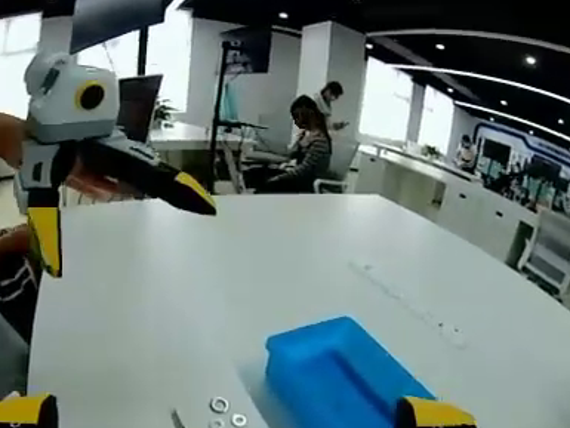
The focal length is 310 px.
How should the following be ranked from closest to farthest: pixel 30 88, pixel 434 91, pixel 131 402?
1. pixel 30 88
2. pixel 131 402
3. pixel 434 91

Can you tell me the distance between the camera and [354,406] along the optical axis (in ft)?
0.940

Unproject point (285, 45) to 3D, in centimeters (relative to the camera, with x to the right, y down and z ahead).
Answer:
(10.8, -273.9, 455.1)

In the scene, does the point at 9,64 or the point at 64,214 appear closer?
the point at 64,214

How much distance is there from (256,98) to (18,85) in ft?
11.599

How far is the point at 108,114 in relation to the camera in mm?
231

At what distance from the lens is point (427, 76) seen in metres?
5.656

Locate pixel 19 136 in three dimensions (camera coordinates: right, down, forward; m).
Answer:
(-0.227, -0.081, 0.198)

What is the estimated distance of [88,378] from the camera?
0.804 feet

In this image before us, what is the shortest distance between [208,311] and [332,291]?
21.7 centimetres

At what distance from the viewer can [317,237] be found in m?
0.725

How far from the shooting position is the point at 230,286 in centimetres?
47.2

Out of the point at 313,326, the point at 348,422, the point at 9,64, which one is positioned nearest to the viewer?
the point at 348,422

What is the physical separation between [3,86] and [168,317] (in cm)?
471.8

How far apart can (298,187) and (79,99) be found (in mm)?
2125

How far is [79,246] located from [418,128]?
6761 millimetres

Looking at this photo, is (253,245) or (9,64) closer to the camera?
(253,245)

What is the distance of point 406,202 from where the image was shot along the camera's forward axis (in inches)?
132.25

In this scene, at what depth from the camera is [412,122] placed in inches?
235.76

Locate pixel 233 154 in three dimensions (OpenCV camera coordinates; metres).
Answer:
(-0.402, -0.480, 2.455)

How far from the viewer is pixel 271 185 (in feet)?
7.718

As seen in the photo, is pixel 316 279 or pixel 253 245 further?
pixel 253 245

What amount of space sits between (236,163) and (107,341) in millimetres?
2233
